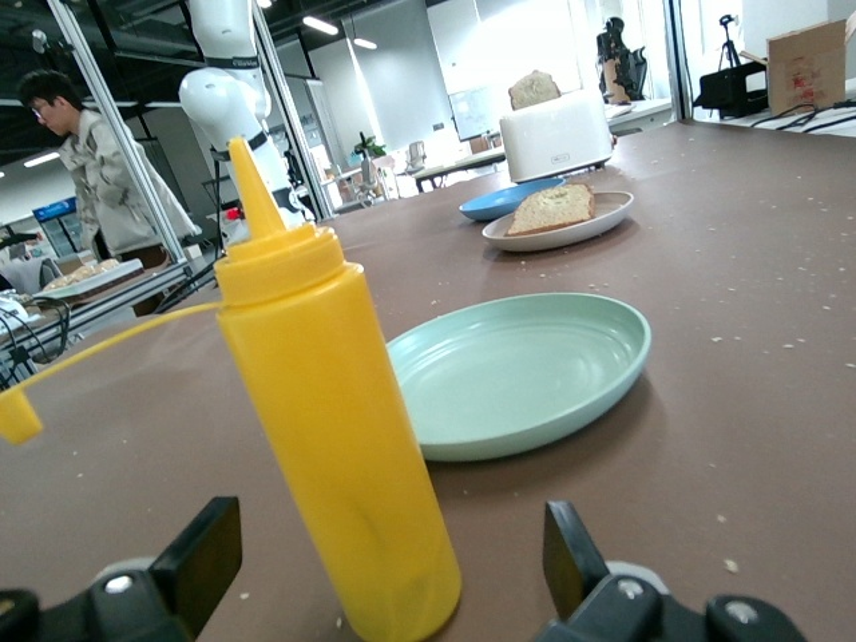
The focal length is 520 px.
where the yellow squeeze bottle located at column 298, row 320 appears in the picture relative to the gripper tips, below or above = above
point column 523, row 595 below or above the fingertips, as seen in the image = below
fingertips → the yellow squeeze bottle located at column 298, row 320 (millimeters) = 69
